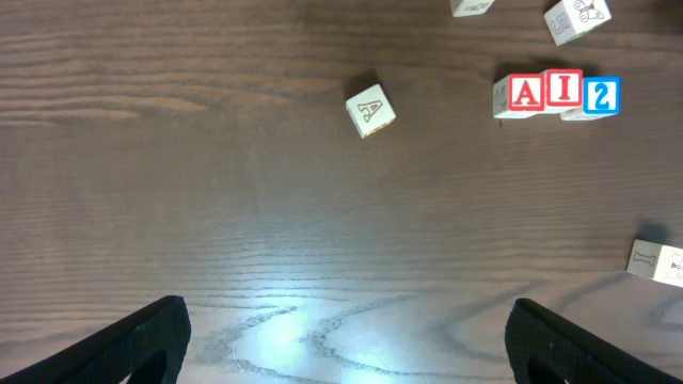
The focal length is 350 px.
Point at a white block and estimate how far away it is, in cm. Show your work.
Position in the image: (368, 107)
Edges: (352, 120), (387, 101)
Size in pixels = √((387 - 352)² + (120 - 101)²) = 40 px
Physical size ≈ 3.1 cm
Distance = focal length × physical size / size in pixels = 350 × 3.1 / 40 = 27.1 cm
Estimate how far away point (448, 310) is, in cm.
31.0
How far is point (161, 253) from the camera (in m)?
0.31
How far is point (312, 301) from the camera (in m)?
0.31
